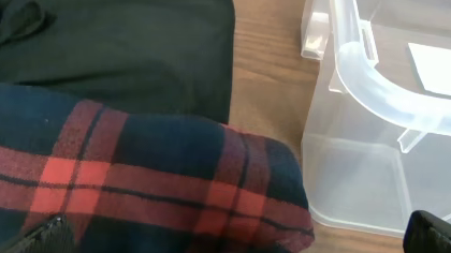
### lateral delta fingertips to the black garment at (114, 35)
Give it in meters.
left 0.084 m

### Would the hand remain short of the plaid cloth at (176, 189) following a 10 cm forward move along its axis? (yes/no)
no

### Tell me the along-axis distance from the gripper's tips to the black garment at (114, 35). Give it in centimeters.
17.6 cm

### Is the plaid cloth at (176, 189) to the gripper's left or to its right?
left

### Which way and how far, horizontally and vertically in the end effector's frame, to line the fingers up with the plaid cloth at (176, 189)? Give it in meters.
left 0.026 m / down 0.039 m

